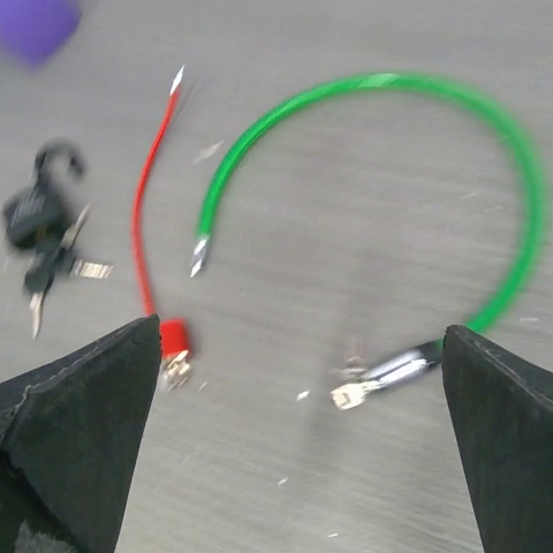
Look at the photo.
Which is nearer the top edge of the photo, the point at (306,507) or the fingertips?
The fingertips.
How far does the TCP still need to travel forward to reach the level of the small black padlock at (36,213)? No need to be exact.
0.24 m.
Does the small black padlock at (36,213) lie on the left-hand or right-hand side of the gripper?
Left.
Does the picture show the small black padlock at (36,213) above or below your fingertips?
Above.
